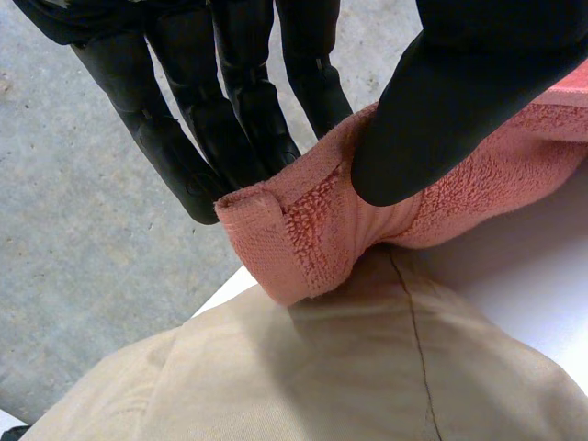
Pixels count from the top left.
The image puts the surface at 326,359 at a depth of 17.2 cm.
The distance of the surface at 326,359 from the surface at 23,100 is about 50.7 cm.
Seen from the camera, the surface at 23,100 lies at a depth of 45.3 cm.
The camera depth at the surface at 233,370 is 18.3 cm.
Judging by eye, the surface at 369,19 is 65.4 cm from the camera.
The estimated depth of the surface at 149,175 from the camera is 53.9 cm.
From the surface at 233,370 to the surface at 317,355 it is 4.4 cm.
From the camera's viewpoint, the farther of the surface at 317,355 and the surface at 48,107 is the surface at 48,107.
